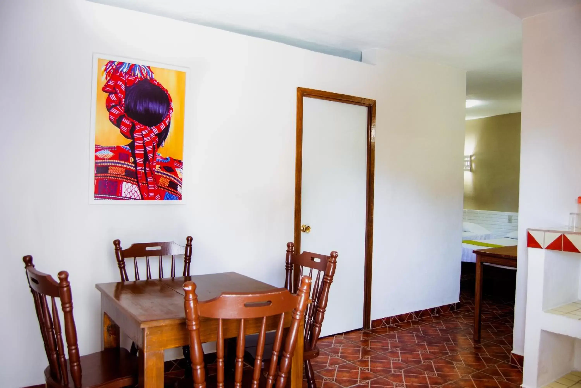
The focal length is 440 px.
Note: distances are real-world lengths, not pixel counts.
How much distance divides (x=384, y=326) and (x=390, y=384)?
1.38m

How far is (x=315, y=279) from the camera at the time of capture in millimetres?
3867

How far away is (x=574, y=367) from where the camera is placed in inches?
128

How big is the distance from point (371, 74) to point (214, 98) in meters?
1.75

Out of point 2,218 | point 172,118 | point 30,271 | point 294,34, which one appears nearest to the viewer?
point 30,271

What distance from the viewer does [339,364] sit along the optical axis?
3.42 metres

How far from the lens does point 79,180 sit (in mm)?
2926

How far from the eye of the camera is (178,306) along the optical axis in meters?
2.12

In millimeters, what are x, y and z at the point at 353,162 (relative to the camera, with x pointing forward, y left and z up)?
(4254, -611, 307)

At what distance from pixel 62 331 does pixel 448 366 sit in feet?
9.35

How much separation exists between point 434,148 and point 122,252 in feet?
11.5

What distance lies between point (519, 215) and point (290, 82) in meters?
2.19

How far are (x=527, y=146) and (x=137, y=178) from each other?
3.03 metres

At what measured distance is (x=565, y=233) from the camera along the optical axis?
2904 millimetres

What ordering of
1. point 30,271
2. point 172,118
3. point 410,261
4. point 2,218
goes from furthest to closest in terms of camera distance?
point 410,261 → point 172,118 → point 2,218 → point 30,271

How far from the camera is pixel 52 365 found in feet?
6.42

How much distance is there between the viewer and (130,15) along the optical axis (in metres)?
3.08

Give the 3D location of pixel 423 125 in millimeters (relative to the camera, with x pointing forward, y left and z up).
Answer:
(4809, -1458, 748)

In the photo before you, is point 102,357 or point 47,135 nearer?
point 102,357

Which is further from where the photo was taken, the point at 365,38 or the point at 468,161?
the point at 468,161

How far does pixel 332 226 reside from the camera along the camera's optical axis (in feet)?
13.5

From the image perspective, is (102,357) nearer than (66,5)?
Yes

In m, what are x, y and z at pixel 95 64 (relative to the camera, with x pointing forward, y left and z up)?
(2.96, 1.32, 0.87)
